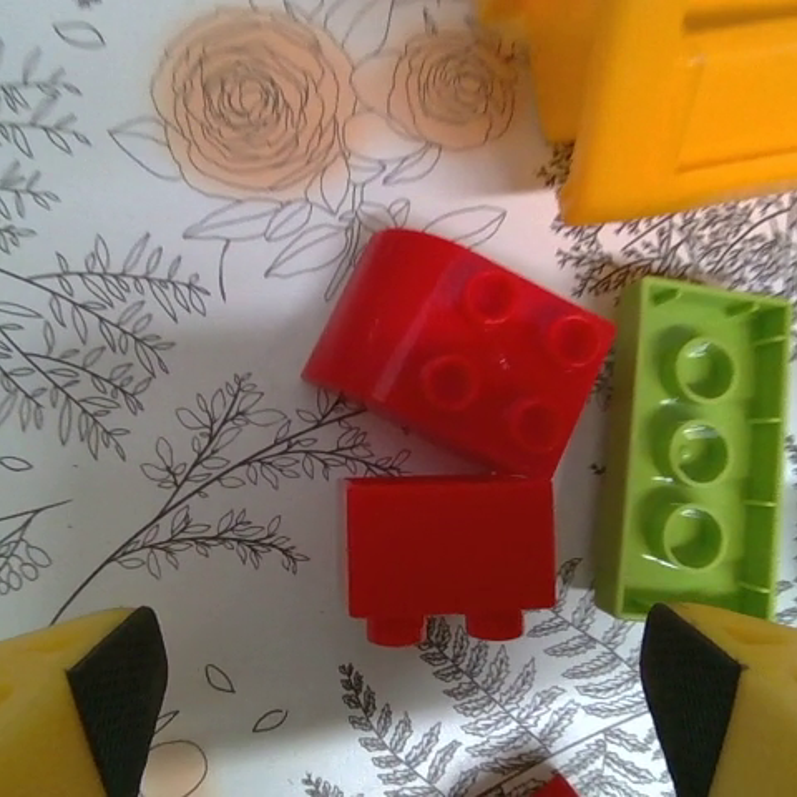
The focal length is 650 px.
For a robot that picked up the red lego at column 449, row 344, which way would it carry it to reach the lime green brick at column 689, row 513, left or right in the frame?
right
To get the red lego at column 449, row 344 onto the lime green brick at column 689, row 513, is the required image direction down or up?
down
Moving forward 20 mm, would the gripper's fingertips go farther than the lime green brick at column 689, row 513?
no
